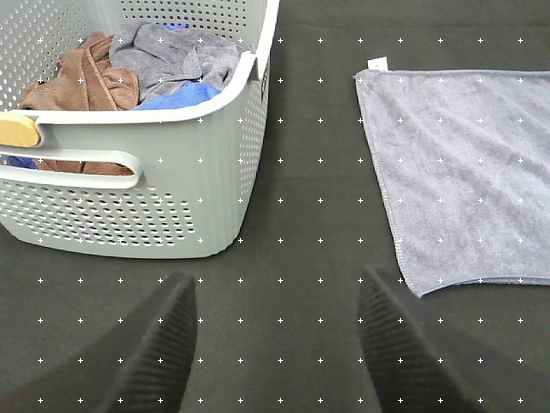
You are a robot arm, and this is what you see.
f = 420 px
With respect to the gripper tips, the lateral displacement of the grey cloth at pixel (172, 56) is 11.3 centimetres left.
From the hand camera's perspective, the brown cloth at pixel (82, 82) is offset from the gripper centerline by 1.3 centimetres up.
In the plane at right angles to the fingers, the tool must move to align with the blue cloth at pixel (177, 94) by 9.8 centimetres left and 0.3 centimetres up.
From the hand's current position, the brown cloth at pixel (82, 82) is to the left.
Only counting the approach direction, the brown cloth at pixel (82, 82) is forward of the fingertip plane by 39.1 centimetres.
